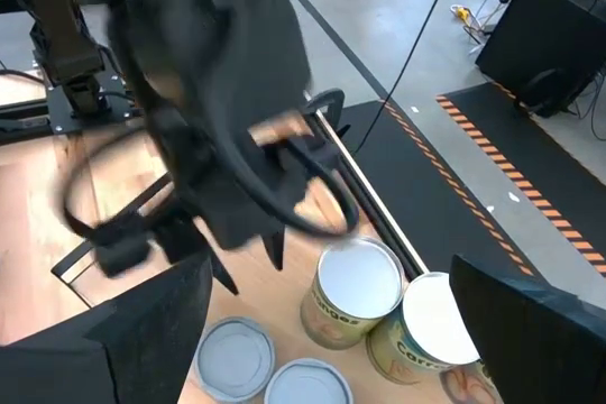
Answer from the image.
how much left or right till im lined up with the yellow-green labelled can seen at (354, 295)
Just about 2.7 cm to the right.

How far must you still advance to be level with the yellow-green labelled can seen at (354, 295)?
The yellow-green labelled can seen at (354, 295): 13.2 cm.

